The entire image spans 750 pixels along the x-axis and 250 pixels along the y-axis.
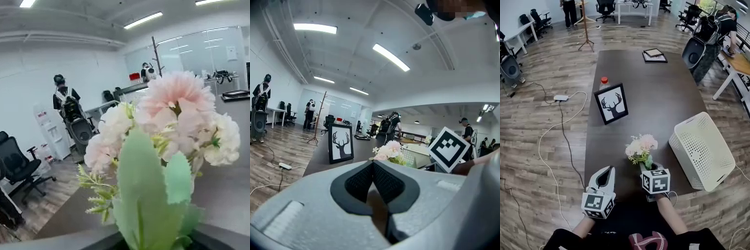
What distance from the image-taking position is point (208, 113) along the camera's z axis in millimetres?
94

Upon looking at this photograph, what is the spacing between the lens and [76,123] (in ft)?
9.33

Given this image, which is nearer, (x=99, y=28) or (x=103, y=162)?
(x=103, y=162)

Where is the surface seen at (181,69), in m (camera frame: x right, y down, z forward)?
(1.823, -1.968, 4.397)

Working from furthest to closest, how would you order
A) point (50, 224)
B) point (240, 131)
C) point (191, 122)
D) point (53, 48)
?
point (53, 48)
point (240, 131)
point (50, 224)
point (191, 122)

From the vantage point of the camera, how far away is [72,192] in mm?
1781

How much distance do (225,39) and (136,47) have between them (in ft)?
10.17

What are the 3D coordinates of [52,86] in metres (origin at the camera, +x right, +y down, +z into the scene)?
(-1.853, -1.001, 3.557)

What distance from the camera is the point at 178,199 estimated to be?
69 millimetres

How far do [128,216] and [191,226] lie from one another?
3.9cm

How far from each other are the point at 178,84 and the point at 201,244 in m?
0.11

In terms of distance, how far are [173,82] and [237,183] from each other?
20.9cm

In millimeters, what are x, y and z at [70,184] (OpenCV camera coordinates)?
(-866, 873, 2027)

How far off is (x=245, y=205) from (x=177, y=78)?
0.648 ft

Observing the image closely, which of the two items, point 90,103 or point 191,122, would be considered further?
point 90,103

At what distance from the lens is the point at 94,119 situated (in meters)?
4.33

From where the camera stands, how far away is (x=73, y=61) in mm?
4101

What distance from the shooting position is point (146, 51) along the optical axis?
4.96 m

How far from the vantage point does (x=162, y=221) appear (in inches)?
2.35

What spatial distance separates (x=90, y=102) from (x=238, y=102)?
4.18 m

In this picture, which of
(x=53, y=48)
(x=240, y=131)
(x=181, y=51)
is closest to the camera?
(x=240, y=131)

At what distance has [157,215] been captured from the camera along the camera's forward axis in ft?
0.20

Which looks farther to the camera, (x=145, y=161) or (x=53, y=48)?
(x=53, y=48)
